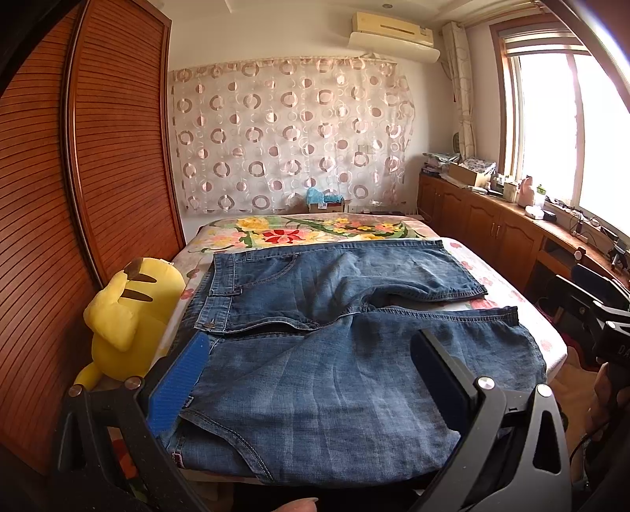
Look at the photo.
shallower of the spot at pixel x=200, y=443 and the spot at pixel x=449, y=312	the spot at pixel x=200, y=443
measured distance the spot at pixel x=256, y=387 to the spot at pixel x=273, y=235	1.176m
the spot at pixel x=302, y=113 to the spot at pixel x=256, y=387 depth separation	1.620m
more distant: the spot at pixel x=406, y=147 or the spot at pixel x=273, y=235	the spot at pixel x=406, y=147
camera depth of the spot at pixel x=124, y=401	0.051m
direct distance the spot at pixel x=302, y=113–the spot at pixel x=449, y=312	2.072m
